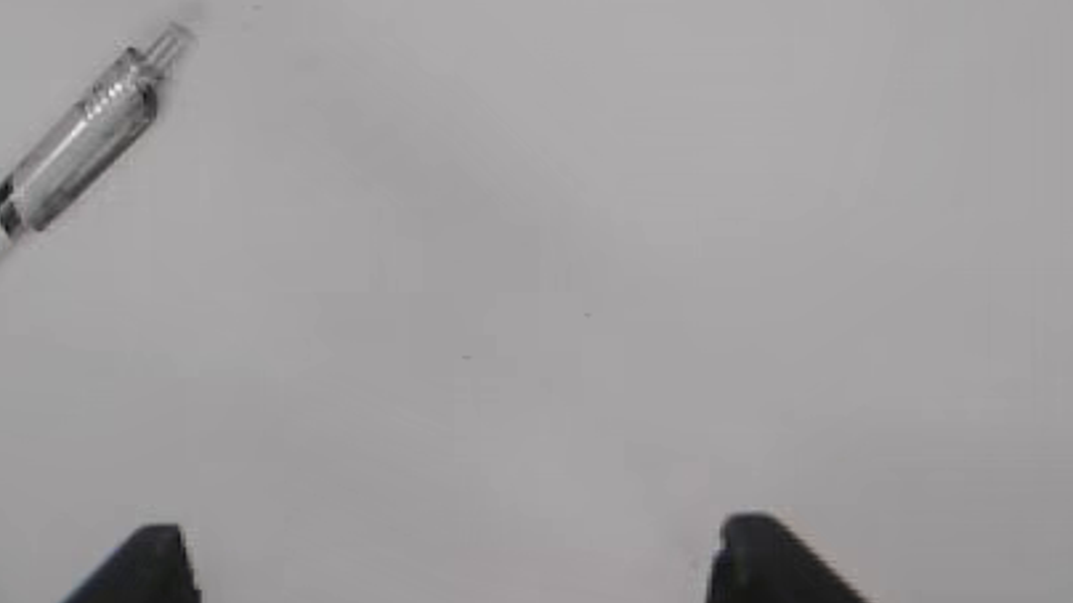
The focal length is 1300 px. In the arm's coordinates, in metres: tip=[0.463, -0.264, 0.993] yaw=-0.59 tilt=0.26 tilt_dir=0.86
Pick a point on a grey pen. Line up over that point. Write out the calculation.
Grey pen: at (110, 120)
Where the gripper would land: (404, 244)
Error right in the image ~ -0.070 m
Error up in the image ~ 0.031 m
Image right, in the arm's axes = (cos(yaw), sin(yaw)) = (cos(-0.59), sin(-0.59)) = (0.831, -0.556)
Image up, in the arm's axes = (-sin(yaw), cos(yaw)) = (0.556, 0.831)
Move = error right * image right + error up * image up = -0.070 * (0.831, -0.556) + 0.031 * (0.556, 0.831) = (-0.041, 0.065) m
Goal = tip + move = (0.463, -0.264) + (-0.041, 0.065) = (0.422, -0.199) m
Distance to move = sqrt((-0.041)**2 + 0.065**2) = 0.077 m
Lined up before moving (within 0.02 m)? 0.077 >= 0.02, so no
